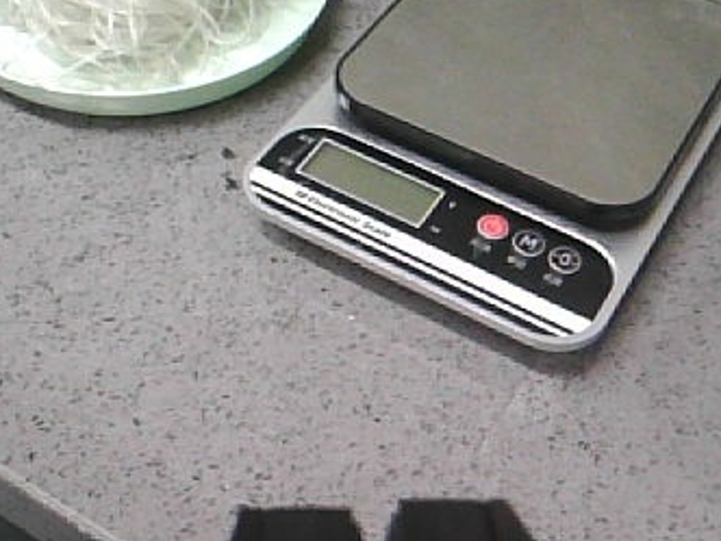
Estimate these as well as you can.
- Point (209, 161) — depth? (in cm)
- 44.2 centimetres, roughly.
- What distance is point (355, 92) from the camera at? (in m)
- About 0.420 metres.
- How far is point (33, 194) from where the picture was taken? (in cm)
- 42.5 centimetres, roughly.
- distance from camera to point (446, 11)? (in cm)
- 45.5 centimetres, roughly.
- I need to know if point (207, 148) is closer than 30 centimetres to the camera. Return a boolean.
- False
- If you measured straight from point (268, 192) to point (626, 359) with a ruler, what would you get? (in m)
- Close to 0.146 metres.
